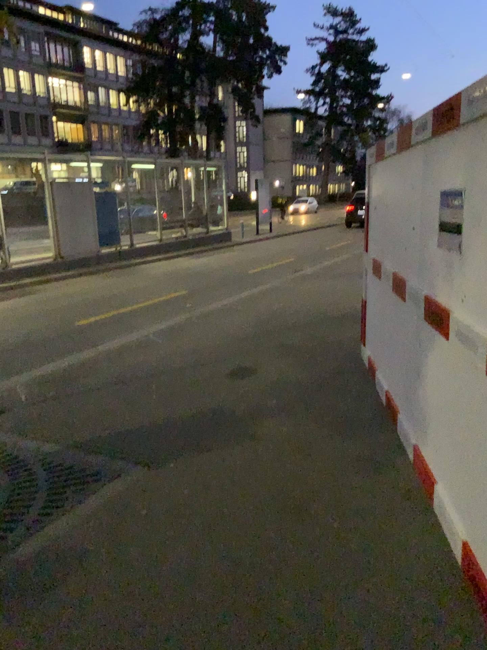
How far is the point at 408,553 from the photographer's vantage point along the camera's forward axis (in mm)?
2576

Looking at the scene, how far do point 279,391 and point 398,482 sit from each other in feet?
5.71

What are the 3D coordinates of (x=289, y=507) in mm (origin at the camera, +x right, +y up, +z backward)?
(261, -1059, -3004)

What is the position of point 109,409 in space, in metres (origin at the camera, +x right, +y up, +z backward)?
(-1.12, -0.76, -4.53)

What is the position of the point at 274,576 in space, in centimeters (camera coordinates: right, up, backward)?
(14, -118, -246)

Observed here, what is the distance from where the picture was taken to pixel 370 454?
3.57m

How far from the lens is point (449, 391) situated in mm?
2646

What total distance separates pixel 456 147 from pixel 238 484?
2.21m

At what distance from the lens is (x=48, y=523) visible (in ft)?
9.72

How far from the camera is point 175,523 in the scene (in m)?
2.91

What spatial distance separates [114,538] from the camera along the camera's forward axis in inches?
110

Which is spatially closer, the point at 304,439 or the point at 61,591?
the point at 61,591

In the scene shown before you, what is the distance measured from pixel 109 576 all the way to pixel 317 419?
211cm

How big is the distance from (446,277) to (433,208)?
1.25 ft

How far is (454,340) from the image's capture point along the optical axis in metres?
2.56

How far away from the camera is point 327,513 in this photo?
2.94m

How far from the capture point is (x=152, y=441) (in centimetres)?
391

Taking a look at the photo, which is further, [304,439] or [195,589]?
[304,439]

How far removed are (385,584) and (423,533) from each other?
46cm

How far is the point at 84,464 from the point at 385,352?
7.90 ft
